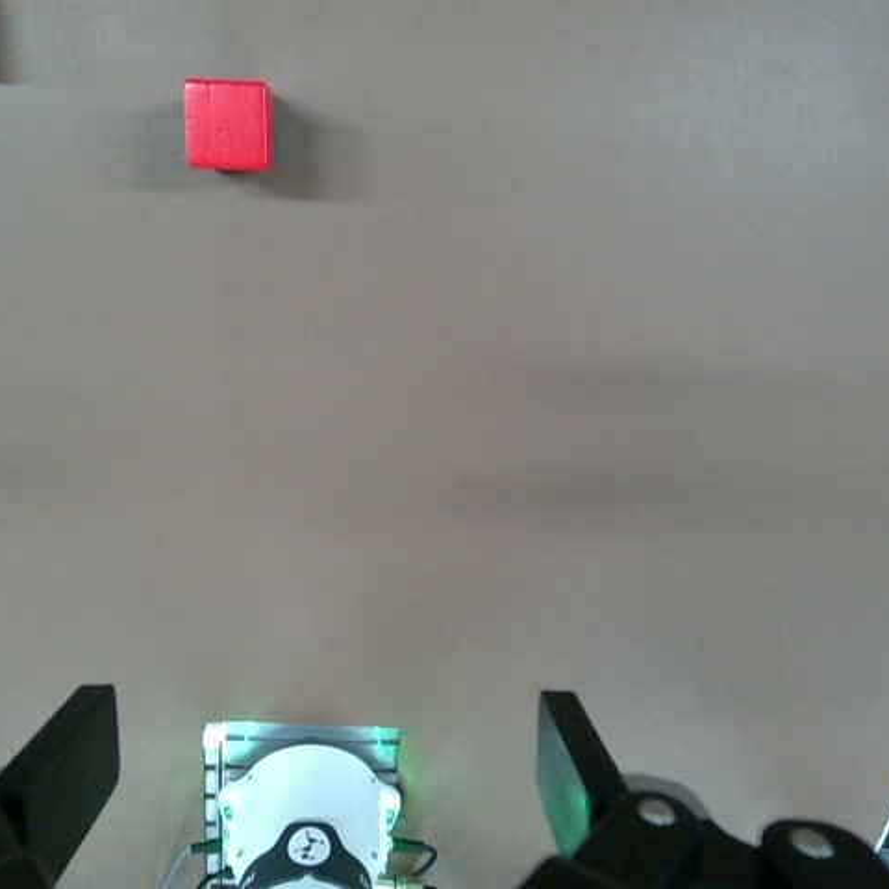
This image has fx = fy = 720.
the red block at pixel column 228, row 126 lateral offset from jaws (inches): left: 3.4
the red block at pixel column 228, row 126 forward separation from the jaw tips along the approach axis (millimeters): 326
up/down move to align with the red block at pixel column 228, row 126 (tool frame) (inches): up: 9.1
